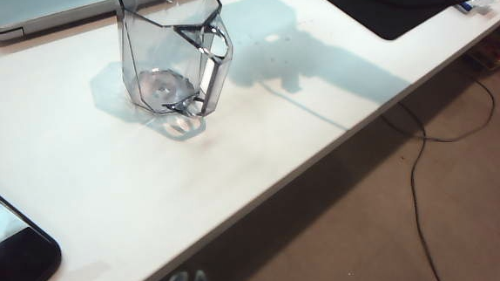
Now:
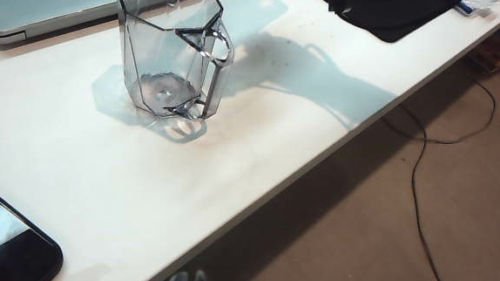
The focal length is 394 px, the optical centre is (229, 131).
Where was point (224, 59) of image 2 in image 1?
[223, 56]
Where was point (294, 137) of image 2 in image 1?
[294, 134]
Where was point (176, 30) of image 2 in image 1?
[174, 27]
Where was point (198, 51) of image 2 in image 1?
[196, 47]
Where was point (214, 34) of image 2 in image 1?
[213, 31]
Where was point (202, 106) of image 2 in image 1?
[201, 104]
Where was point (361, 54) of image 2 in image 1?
[360, 51]
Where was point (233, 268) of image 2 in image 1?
[232, 266]
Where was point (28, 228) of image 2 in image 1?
[27, 226]
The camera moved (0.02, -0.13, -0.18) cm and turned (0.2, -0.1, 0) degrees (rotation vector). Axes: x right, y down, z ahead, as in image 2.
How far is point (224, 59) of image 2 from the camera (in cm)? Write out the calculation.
In image 1: (223, 56)
Lens distortion: small
Corrected for the turn = (223, 56) rotated by (-0.2, 0.1, 0) degrees = (224, 57)
Disparity in y = 57 - 59 = -2 px, too small to triangulate
Depth: about 28.6 cm
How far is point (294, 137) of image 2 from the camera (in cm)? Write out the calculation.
In image 1: (294, 134)
Lens distortion: small
Corrected for the turn = (294, 134) rotated by (-0.2, 0.1, 0) degrees = (295, 135)
Disparity in y = 135 - 137 = -2 px, too small to triangulate
Depth: about 37.4 cm
